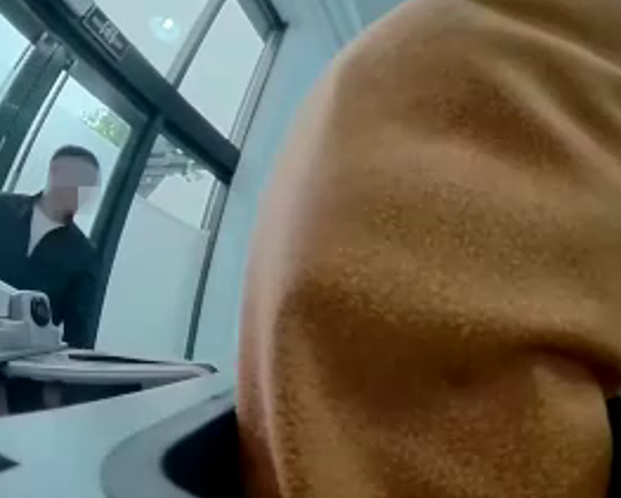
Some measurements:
Less than 1 inch from the camera: is that where the pillow seen at <471, 296> is?
[a] Yes [b] No
b
Please give distance of the pillow seen at <471, 296> from the surface at <251, 130>.
[a] 270.7 inches [b] 139.5 inches
b
Please tell me the depth of the surface at <223, 251> as seen from the camera.
[a] 176.2 inches [b] 82.6 inches [c] 120.6 inches [d] 56.5 inches
c
For this image, determine the depth of the surface at <338, 308>.
[a] 6.9 inches [b] 13.5 inches [c] 3.5 inches
c
How much is the distance from the surface at <272, 381> to the surface at <223, 251>?
[a] 72.9 inches [b] 197.1 inches [c] 119.9 inches
c
Say the depth of the surface at <272, 381>.
[a] 4.0 inches [b] 7.5 inches [c] 14.3 inches [d] 2.1 inches
a
Estimate the camera's range to the surface at <251, 130>.
[a] 133.3 inches [b] 75.3 inches
a
